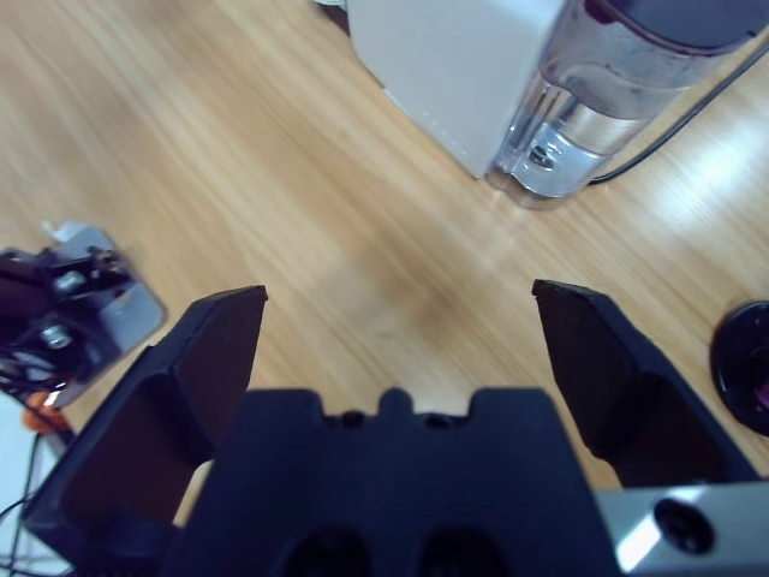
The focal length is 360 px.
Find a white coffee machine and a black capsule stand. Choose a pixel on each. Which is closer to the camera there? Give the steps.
White coffee machine: at (445, 61), depth ≈ 24.2 cm
Black capsule stand: at (745, 379), depth ≈ 27.2 cm
Depths: 24.2 < 27.2
Closer: white coffee machine
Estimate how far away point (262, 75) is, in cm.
33.2
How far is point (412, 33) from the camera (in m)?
0.25
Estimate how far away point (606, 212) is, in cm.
30.9
